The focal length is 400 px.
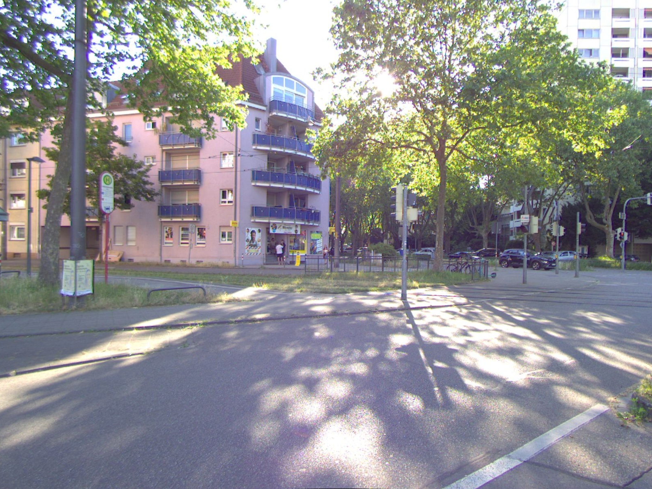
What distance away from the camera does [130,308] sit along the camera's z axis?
10.1 metres

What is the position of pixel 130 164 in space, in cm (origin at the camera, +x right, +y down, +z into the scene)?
(-1440, -568, 3029)

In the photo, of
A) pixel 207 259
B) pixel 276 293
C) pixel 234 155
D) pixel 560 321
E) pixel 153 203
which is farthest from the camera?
pixel 153 203

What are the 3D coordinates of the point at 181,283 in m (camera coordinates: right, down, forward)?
(-5.09, 1.31, 14.39)

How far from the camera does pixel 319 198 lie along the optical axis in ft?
119

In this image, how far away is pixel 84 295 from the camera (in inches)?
440

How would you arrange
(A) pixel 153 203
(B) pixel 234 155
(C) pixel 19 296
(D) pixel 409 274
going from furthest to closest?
(A) pixel 153 203, (B) pixel 234 155, (D) pixel 409 274, (C) pixel 19 296

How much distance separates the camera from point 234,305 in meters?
10.5

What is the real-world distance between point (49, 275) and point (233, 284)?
5.51 meters

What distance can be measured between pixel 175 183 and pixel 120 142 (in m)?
5.95

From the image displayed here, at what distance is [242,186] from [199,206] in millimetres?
3763

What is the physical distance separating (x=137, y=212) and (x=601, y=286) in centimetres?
3241

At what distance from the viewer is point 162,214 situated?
32319mm

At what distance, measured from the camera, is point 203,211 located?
104 feet

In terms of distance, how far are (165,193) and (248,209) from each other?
24.4 ft

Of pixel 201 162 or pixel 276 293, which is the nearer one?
pixel 276 293

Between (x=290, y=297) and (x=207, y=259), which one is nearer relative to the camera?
(x=290, y=297)

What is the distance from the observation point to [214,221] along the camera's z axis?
31564 millimetres

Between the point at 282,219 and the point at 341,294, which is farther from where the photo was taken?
the point at 282,219

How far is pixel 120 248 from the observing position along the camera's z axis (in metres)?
34.2

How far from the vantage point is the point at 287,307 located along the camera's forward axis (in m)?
10.1

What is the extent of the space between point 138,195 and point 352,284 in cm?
2494

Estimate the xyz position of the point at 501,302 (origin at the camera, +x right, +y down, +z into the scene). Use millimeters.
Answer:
(5109, 1627, 11470)
